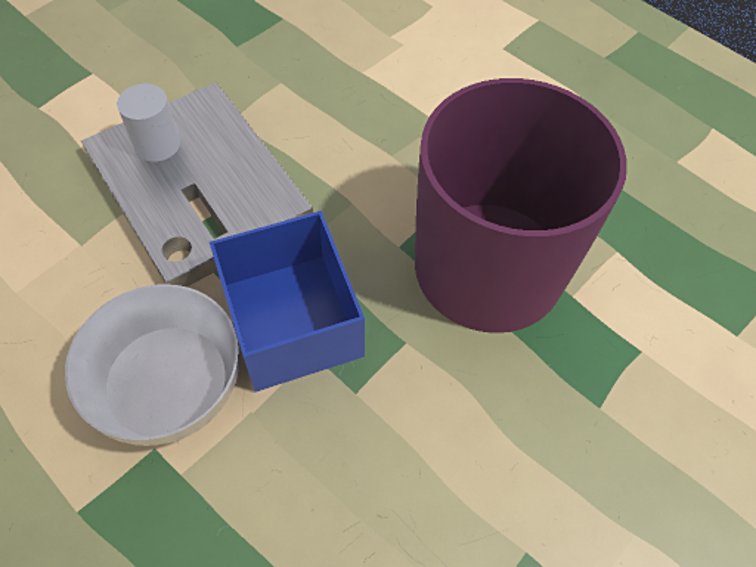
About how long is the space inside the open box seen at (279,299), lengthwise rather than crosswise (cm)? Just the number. 6.7
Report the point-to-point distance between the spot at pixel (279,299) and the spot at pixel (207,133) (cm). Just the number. 12.5
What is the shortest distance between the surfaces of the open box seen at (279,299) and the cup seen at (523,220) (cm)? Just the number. 4.3
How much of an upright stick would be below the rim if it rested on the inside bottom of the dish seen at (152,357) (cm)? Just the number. 2.9
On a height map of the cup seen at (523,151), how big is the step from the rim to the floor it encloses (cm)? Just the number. 9.7
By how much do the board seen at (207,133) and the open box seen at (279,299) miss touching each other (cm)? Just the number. 1.0
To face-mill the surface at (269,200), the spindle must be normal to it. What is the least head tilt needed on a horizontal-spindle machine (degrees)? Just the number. 90
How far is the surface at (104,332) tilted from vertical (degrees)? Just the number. 18
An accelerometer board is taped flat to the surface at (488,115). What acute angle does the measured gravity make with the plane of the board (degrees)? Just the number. 2
